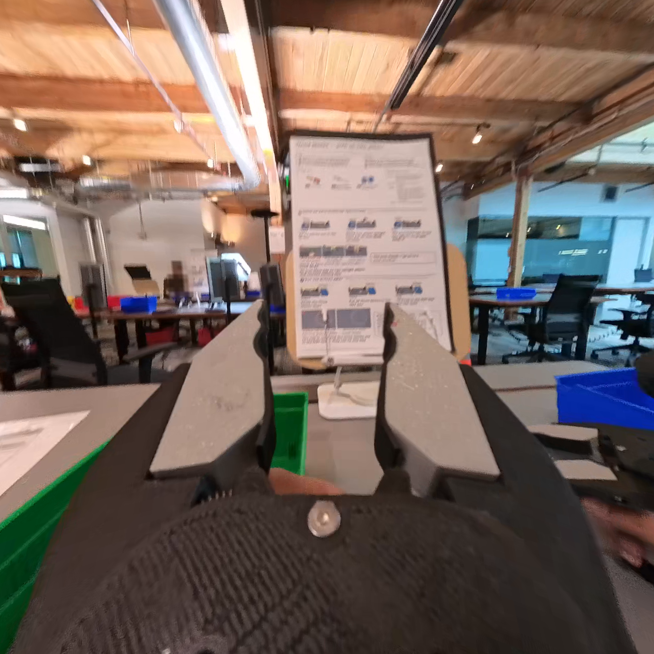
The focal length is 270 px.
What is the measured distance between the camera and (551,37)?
2.666m

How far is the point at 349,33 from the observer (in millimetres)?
2496

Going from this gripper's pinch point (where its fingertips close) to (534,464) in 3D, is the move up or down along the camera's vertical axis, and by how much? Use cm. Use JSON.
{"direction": "down", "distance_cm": 4.6}

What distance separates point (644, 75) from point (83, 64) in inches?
263.48

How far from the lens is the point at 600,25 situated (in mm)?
2691

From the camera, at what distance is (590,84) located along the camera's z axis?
3.624m

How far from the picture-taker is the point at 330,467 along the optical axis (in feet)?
1.293

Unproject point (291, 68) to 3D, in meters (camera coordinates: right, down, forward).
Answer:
(-0.415, -3.043, 3.227)

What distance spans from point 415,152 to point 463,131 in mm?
5574

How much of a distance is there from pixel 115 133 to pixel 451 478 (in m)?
6.354

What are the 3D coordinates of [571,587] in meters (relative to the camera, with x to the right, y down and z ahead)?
(0.040, 0.043, 0.045)

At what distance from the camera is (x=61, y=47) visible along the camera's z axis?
2852 mm

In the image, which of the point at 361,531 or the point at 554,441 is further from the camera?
the point at 554,441

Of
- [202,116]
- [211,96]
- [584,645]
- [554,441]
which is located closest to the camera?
[584,645]

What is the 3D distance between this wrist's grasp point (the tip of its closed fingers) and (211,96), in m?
3.321

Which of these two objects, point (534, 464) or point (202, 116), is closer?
point (534, 464)

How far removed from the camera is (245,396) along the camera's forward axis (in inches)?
3.11

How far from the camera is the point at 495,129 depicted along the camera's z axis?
181.65 inches

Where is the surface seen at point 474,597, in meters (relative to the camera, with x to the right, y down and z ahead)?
(0.022, 0.041, 0.041)

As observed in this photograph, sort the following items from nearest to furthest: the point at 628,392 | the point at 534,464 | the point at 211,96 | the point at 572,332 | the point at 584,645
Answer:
the point at 584,645 → the point at 534,464 → the point at 628,392 → the point at 211,96 → the point at 572,332

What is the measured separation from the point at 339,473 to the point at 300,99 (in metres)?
4.559

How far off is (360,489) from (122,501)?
1.162ft

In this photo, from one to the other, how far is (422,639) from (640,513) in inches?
12.47

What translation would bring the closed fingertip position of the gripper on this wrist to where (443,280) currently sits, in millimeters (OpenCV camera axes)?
(221, -73, 367)

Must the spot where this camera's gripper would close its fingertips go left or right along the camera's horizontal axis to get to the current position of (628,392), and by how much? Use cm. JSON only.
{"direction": "right", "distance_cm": 53.3}

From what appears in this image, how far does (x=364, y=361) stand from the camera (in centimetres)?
47.7

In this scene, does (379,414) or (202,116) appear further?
(202,116)
